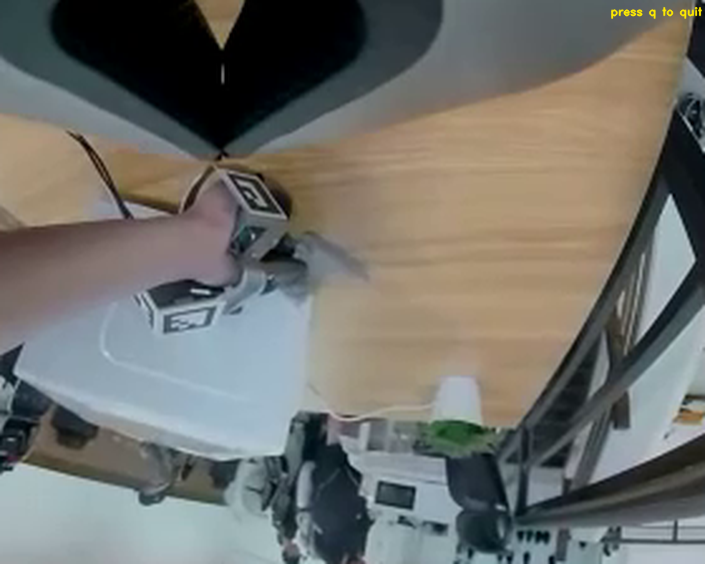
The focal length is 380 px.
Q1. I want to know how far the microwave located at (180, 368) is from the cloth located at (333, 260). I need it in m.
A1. 0.22

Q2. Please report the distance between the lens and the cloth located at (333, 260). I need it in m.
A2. 0.47

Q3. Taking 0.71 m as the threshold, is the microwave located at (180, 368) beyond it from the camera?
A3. No

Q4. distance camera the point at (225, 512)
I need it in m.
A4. 4.78

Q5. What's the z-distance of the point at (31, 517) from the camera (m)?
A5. 2.18

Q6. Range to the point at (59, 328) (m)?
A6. 0.31

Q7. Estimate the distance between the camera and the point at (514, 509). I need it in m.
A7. 1.44

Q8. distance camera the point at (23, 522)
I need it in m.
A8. 2.10

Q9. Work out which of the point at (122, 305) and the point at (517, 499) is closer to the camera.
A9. point at (122, 305)

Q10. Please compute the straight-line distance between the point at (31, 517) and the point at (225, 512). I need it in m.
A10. 3.10

